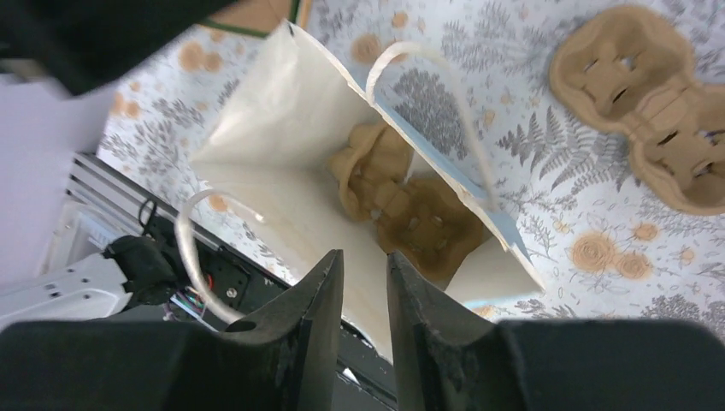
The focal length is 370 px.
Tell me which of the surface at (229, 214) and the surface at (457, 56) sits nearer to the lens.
the surface at (457, 56)

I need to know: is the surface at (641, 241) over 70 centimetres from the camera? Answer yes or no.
no

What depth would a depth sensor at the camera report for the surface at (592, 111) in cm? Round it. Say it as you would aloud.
thirty-six centimetres

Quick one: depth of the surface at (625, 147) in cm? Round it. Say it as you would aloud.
forty centimetres

